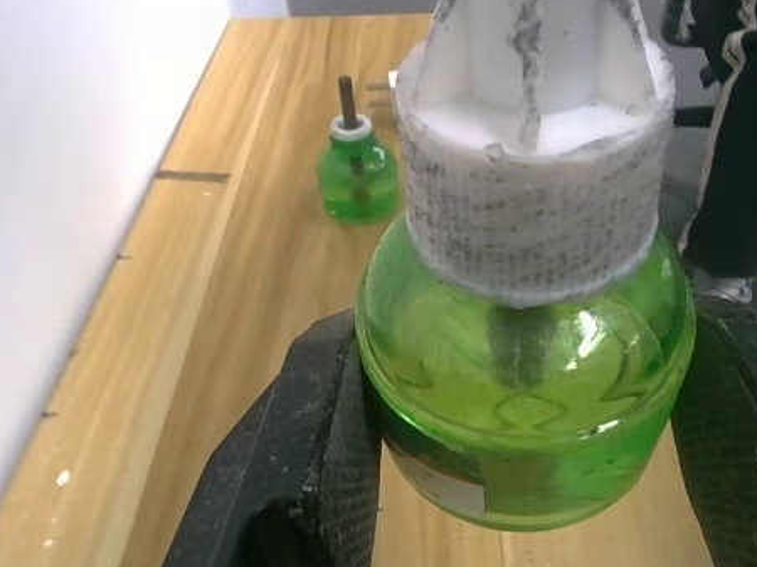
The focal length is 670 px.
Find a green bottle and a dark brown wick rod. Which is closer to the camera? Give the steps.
Green bottle: pixel (520, 402), depth ≈ 6.9 cm
Dark brown wick rod: pixel (352, 123), depth ≈ 34.6 cm
Depths: 6.9 < 34.6
Closer to the camera: green bottle
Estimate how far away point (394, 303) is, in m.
0.073
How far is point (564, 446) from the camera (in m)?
0.071
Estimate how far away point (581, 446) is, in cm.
7.1
